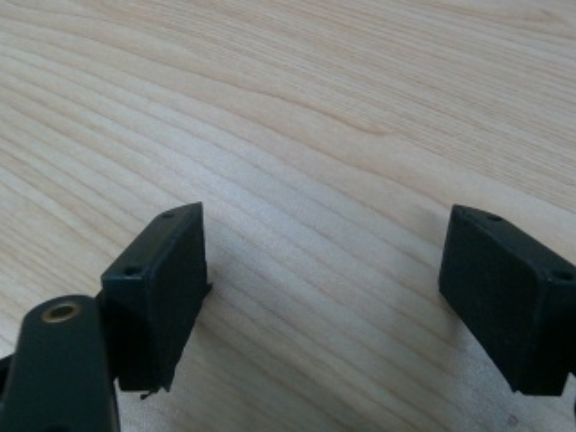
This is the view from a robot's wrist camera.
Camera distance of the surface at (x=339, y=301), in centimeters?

10.5 centimeters.

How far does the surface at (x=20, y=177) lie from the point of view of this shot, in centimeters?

12.4 centimeters.

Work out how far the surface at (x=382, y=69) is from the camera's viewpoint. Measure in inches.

5.8 inches.

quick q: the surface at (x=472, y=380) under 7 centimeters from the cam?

No.

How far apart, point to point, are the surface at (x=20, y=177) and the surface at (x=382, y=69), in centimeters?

13.1 centimeters.

